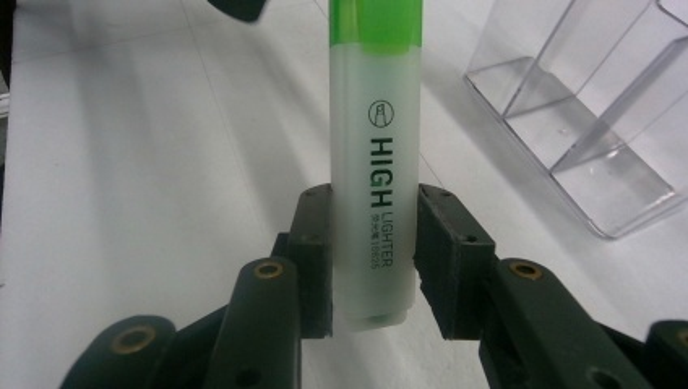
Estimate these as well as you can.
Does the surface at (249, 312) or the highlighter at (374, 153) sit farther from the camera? highlighter at (374, 153)
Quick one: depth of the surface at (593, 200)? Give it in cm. 18.0
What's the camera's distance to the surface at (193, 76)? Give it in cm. 21.4
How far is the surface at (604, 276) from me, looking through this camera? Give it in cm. 16.0
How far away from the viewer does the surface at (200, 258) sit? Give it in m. 0.156
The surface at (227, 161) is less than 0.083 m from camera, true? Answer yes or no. No.
